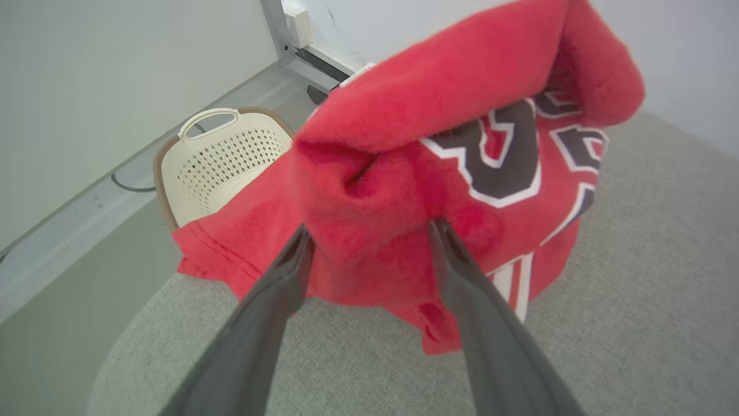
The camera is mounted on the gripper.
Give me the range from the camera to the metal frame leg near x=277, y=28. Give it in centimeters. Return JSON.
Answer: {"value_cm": 68.1}
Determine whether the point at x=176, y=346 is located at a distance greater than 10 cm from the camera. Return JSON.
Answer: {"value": true}
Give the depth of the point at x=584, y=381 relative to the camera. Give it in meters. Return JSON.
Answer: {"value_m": 0.138}
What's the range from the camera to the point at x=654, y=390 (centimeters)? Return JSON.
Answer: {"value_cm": 13.4}
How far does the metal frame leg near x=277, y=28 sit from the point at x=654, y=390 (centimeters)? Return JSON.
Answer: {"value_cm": 87.5}
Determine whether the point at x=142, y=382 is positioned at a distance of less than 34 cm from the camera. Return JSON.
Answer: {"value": true}
